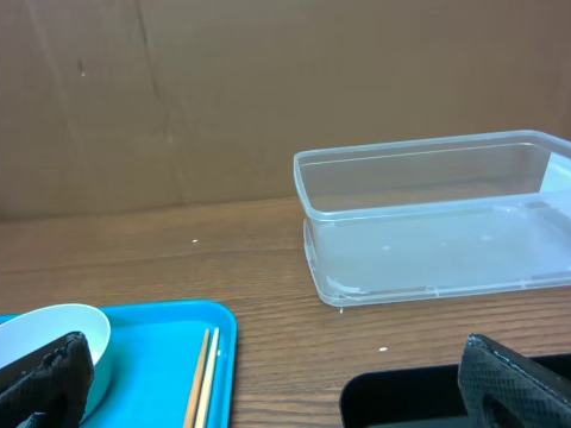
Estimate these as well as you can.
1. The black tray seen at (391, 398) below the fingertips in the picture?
Yes.
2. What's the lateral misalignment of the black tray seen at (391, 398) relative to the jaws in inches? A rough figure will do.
My estimate is 3 in right.
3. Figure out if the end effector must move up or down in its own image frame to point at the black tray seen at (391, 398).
Go down to aim at the black tray seen at (391, 398).
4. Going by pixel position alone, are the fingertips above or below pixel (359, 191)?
The fingertips appear below pixel (359, 191) in the camera image.
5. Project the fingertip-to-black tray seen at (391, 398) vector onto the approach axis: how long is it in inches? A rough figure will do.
That'd be 4 in.
